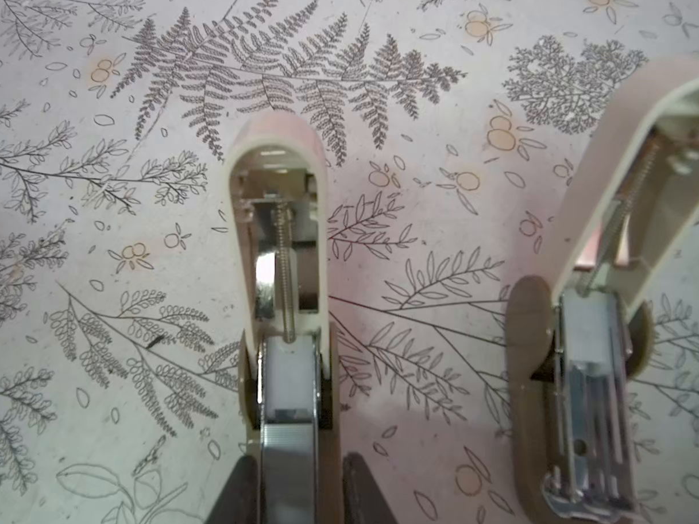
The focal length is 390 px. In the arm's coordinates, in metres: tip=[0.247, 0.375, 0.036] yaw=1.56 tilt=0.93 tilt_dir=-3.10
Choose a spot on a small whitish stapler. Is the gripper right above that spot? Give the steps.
Small whitish stapler: at (687, 116)
Going straight down, the gripper lands at: (296, 478)
Gap right in the picture ≈ 0.082 m
Gap up in the picture ≈ 0.060 m
Picture right, in the arm's axes = (cos(yaw), sin(yaw)) = (cos(1.56), sin(1.56)) = (0.011, 1.000)
Picture up, in the arm's axes = (-sin(yaw), cos(yaw)) = (-1.000, 0.011)
Move = gap right · picture right + gap up · picture up = 0.082 · (0.011, 1.000) + 0.060 · (-1.000, 0.011) = (-0.059, 0.083) m
Target = tip + move = (0.247, 0.375) + (-0.059, 0.083) = (0.188, 0.458) m
Length of the move = √((-0.059)² + 0.083²) = 0.102 m
Lined up (within 0.02 m)? 0.102 ≥ 0.02, so no
